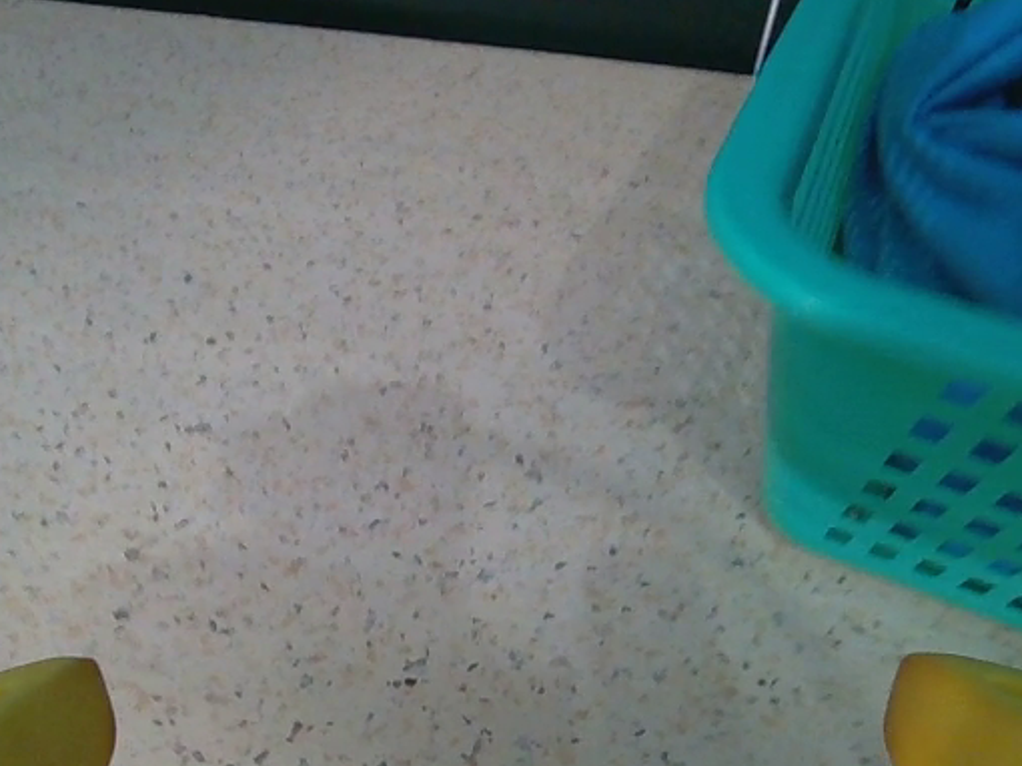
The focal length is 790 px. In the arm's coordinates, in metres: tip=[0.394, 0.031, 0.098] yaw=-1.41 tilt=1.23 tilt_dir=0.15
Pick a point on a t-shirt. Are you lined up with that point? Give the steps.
T-shirt: at (1004, 141)
Going straight down, the gripper lands: below the image
Gap right in the image ≈ 0.133 m
Gap up in the image ≈ 0.149 m
Image right, in the arm's axes = (cos(yaw), sin(yaw)) = (cos(-1.41), sin(-1.41)) = (0.160, -0.987)
Image up, in the arm's axes = (-sin(yaw), cos(yaw)) = (0.987, 0.160)
Move = gap right * image right + gap up * image up = 0.133 * (0.160, -0.987) + 0.149 * (0.987, 0.160) = (0.168, -0.107) m
Goal = tip + move = (0.394, 0.031) + (0.168, -0.107) = (0.562, -0.076) m
Length of the move = sqrt(0.168^2 + (-0.107)^2) = 0.199 m
Lined up (within 0.02 m)? 0.199 >= 0.02, so no
